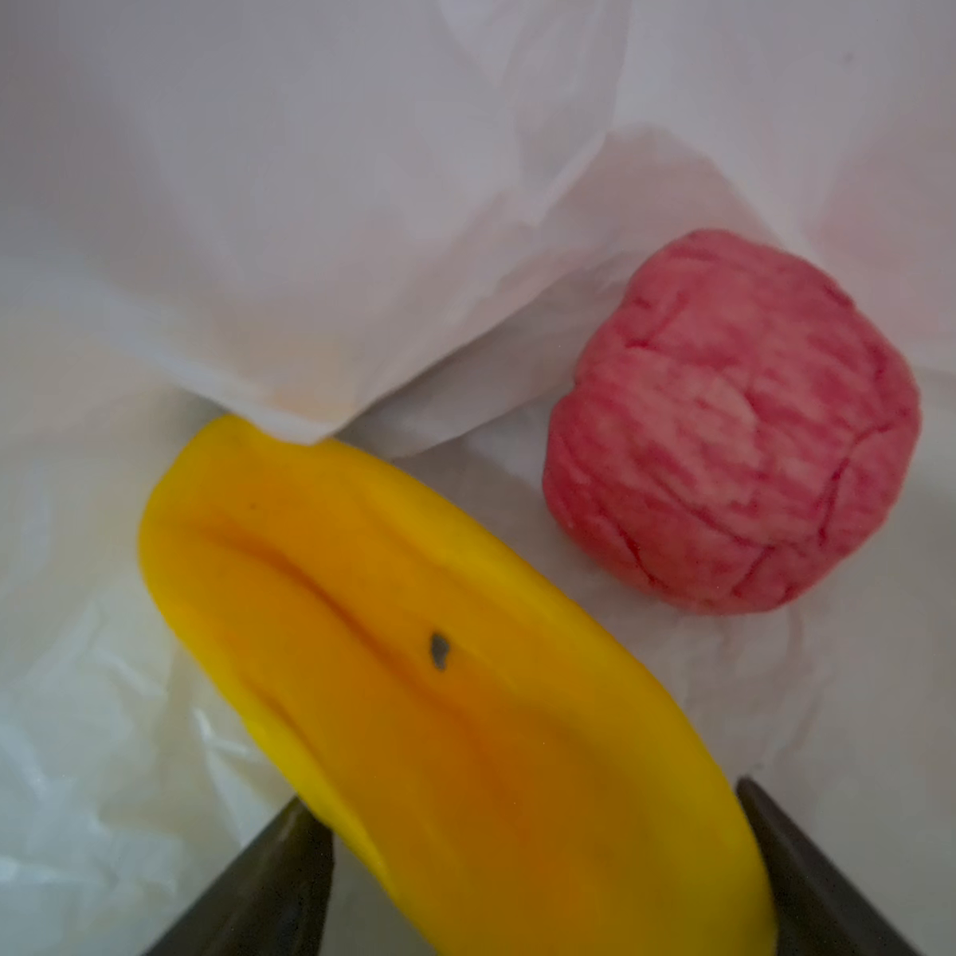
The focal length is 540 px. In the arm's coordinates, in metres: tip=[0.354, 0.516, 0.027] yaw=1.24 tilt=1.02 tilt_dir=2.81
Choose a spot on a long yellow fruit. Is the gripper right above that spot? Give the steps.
Long yellow fruit: at (440, 662)
Going straight down, the gripper lands at: (532, 805)
Offset right in the image ≈ -0.014 m
Offset up in the image ≈ 0.016 m
Image right, in the arm's axes = (cos(yaw), sin(yaw)) = (cos(1.24), sin(1.24)) = (0.325, 0.946)
Image up, in the arm's axes = (-sin(yaw), cos(yaw)) = (-0.946, 0.325)
Move = offset right × image right + offset up × image up = -0.014 × (0.325, 0.946) + 0.016 × (-0.946, 0.325) = (-0.020, -0.008) m
Goal = tip + move = (0.354, 0.516) + (-0.020, -0.008) = (0.334, 0.508) m
Distance to move = √((-0.020)² + (-0.008)²) = 0.022 m
Lined up (within 0.02 m)? 0.022 ≥ 0.02, so no
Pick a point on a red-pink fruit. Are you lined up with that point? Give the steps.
Red-pink fruit: at (731, 420)
Going straight down, the gripper lands at: (532, 805)
Offset right in the image ≈ 0.033 m
Offset up in the image ≈ 0.051 m
Image right, in the arm's axes = (cos(yaw), sin(yaw)) = (cos(1.24), sin(1.24)) = (0.325, 0.946)
Image up, in the arm's axes = (-sin(yaw), cos(yaw)) = (-0.946, 0.325)
Move = offset right × image right + offset up × image up = 0.033 × (0.325, 0.946) + 0.051 × (-0.946, 0.325) = (-0.038, 0.048) m
Goal = tip + move = (0.354, 0.516) + (-0.038, 0.048) = (0.316, 0.564) m
Distance to move = √((-0.038)² + 0.048²) = 0.061 m
Lined up (within 0.02 m)? 0.061 ≥ 0.02, so no
